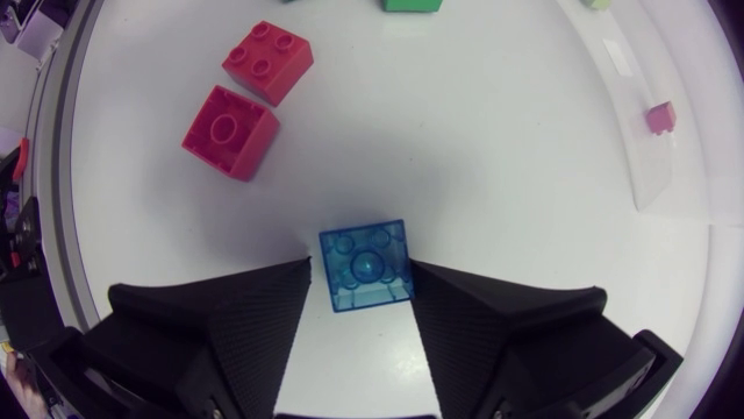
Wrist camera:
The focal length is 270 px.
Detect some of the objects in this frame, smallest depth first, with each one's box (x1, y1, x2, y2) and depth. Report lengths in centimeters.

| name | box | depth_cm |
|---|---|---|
| red toy block | [181, 86, 279, 182] | 9.8 |
| red toy block | [222, 21, 314, 106] | 10.3 |

